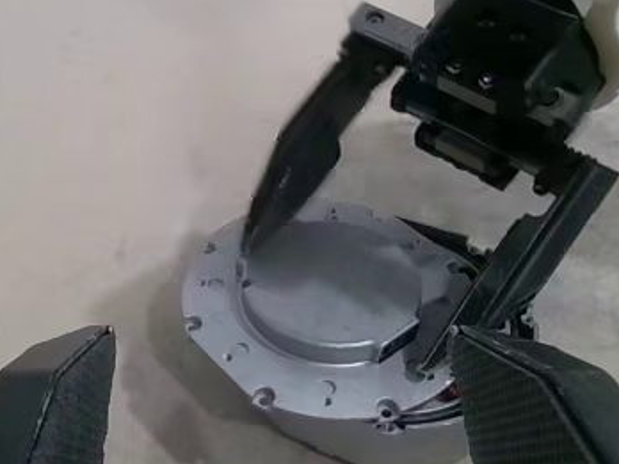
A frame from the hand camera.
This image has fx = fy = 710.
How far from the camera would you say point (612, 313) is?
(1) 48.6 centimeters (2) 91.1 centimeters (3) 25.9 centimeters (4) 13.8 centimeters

(3)

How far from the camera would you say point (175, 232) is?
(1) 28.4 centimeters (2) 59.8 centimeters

(1)

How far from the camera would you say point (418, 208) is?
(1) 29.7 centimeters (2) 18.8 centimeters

(1)

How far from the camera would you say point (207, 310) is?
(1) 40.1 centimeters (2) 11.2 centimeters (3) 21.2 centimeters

(3)

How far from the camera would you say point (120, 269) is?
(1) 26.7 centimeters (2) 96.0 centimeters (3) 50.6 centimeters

(1)

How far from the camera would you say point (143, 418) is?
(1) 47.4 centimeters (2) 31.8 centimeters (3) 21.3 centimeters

(3)

